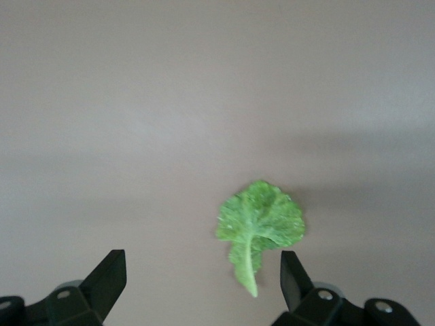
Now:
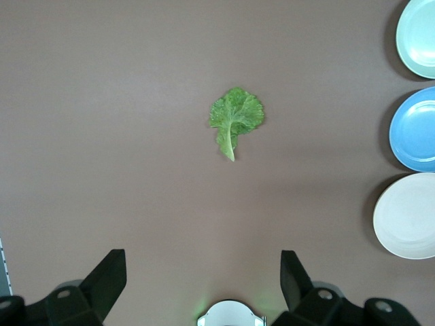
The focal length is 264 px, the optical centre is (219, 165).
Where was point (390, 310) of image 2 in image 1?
on the gripper
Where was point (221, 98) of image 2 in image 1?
[235, 196]
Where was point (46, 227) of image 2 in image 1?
out of view
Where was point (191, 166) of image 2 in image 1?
[190, 293]
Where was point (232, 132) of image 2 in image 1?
[254, 249]
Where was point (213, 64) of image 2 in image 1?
[223, 144]
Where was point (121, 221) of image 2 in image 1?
out of view
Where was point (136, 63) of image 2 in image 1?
[108, 142]
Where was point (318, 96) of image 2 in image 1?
[394, 194]
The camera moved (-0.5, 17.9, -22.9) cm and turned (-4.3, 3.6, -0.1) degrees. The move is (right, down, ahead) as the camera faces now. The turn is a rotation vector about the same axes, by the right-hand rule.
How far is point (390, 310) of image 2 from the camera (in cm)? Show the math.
In image 1: it moves with the camera, so can't triangulate
Estimated depth ≈ 9.2 cm
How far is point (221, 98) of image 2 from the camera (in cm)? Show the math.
In image 1: (235, 196)
Lens distortion: small
With the camera's turn undone = (235, 196) rotated by (4.3, -3.6, 0.1) degrees = (218, 176)
Parallax in y = 176 - 98 = 78 px
Pixels from centre = 176 - 165 = 11 px
Depth = (focal length · move down - pixels from centre · move ahead) / parallax = (264 · 17.9 - 11 · (-22.9)) / 78 = (4725.6 - (-251.9)) / 78 = 4977.5 / 78 = 63.8 cm
